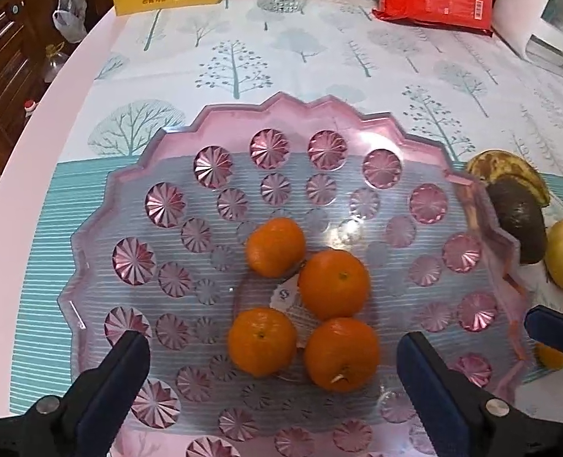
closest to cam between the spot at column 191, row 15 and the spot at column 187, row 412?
Of the spot at column 191, row 15 and the spot at column 187, row 412, the shallower in depth is the spot at column 187, row 412.
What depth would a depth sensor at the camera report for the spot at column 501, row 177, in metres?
The depth of the spot at column 501, row 177 is 0.290 m.
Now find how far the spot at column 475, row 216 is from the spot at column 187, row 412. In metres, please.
Between the spot at column 187, row 412 and the spot at column 475, row 216, the distance is 0.222 m.
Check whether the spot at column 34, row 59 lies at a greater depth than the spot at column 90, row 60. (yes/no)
yes
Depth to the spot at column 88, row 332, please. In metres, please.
The z-distance from the camera to the spot at column 88, row 332 is 0.149 m.
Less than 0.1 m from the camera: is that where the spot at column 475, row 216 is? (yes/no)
no
